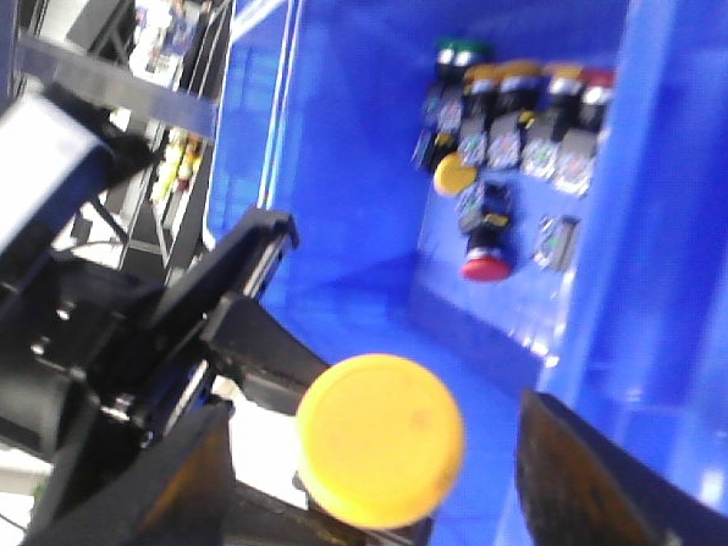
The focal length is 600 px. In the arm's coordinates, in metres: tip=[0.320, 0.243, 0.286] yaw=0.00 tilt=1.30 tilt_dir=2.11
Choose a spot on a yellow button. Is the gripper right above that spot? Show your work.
Yellow button: pixel (380, 422)
Going straight down, the gripper lands at: (415, 450)
Gap right in the picture ≈ -0.005 m
Gap up in the picture ≈ 0.007 m
Picture right, in the arm's axes = (cos(yaw), sin(yaw)) = (cos(0.00), sin(0.00)) = (1.000, 0.000)
Picture up, in the arm's axes = (-sin(yaw), cos(yaw)) = (0.000, 1.000)
Move = gap right · picture right + gap up · picture up = -0.005 · (1.000, 0.000) + 0.007 · (0.000, 1.000) = (-0.005, 0.007) m
New position = tip + move = (0.320, 0.243) + (-0.005, 0.007) = (0.315, 0.250) m
Distance to move = √((-0.005)² + 0.007²) = 0.009 m
Lined up (within 0.02 m)? 0.009 < 0.02, so yes
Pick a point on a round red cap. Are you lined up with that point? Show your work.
Round red cap: pixel (485, 269)
Going straight down, the gripper lands at: (415, 450)
Gap right in the picture ≈ -0.180 m (measured parallel to the ground, though from here the point appears right of the landing spot)
Gap up in the picture ≈ 0.227 m
Picture right, in the arm's axes = (cos(yaw), sin(yaw)) = (cos(0.00), sin(0.00)) = (1.000, 0.000)
Picture up, in the arm's axes = (-sin(yaw), cos(yaw)) = (0.000, 1.000)
Move = gap right · picture right + gap up · picture up = -0.180 · (1.000, 0.000) + 0.227 · (0.000, 1.000) = (-0.180, 0.227) m
New position = tip + move = (0.320, 0.243) + (-0.180, 0.227) = (0.140, 0.470) m
Distance to move = √((-0.180)² + 0.227²) = 0.290 m
Lined up (within 0.02 m)? 0.290 ≥ 0.02, so no
